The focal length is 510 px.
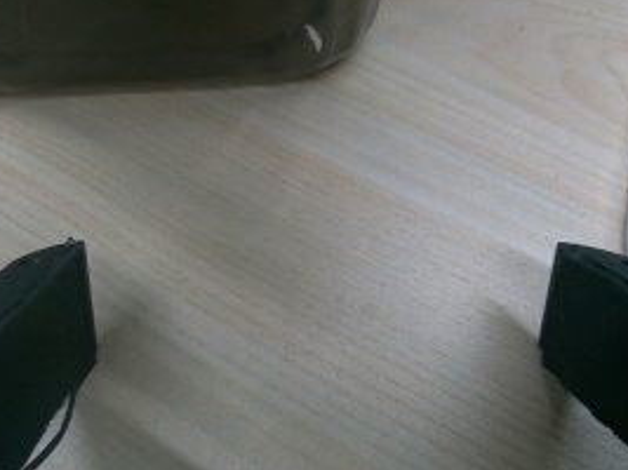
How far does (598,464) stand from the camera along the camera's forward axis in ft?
0.319

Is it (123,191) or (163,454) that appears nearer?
(163,454)

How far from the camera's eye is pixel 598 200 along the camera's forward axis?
0.124 m

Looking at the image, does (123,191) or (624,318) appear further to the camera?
(123,191)

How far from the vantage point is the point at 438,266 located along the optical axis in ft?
0.370

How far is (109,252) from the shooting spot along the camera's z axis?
0.108m

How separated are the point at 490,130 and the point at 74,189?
4.01 inches

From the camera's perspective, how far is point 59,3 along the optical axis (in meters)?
0.099

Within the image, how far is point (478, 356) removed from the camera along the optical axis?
0.104 metres

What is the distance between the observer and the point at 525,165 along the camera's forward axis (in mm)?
127

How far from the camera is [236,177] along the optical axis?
0.391ft

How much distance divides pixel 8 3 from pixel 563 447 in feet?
0.451

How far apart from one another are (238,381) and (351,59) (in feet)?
0.292

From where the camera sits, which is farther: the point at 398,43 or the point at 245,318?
the point at 398,43

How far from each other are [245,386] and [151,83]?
0.079 metres

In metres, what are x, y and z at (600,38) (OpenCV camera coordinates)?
(0.079, -0.055, 0.148)

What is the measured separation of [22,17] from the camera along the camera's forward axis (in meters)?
0.101

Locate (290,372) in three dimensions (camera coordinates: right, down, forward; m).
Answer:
(-0.005, 0.027, 0.100)

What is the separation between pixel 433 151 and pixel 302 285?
0.048 m

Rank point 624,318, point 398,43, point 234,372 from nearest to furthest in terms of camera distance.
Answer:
point 624,318, point 234,372, point 398,43

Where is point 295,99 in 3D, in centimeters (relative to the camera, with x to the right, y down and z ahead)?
(-0.5, -3.5, 13.1)

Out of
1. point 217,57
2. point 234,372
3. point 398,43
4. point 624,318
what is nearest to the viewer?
point 624,318
